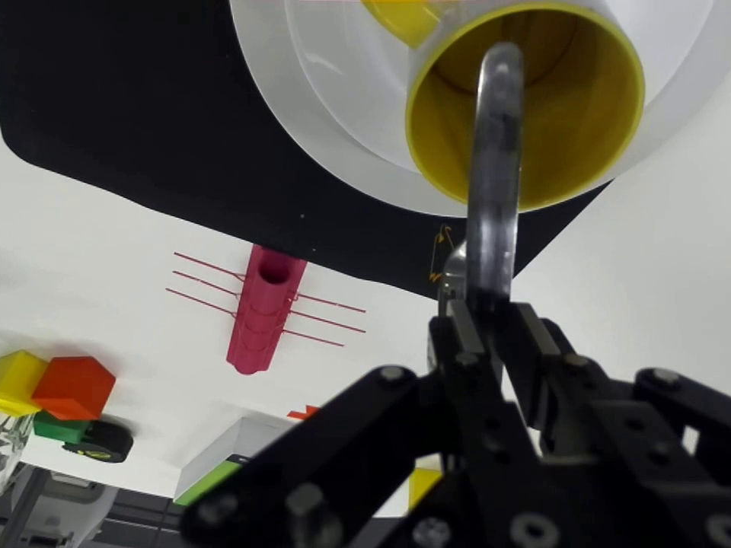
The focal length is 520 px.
**Question:** What's the camera's distance to the large plate @ (268,53), in cm? Leave out the unit.
**Answer:** 26.3

**Question:** Estimate the actual length of the long flat utensil @ (496,167). (in cm) Leave out the unit.
**Answer:** 7.6

**Question:** Tell me the width of the long flat utensil @ (496,167) in the real world. (in cm) Leave out the unit.
**Answer:** 1.5

**Question:** Say which is nearer to the lens: the small plate @ (343,84) or the long flat utensil @ (496,167).
**Answer:** long flat utensil

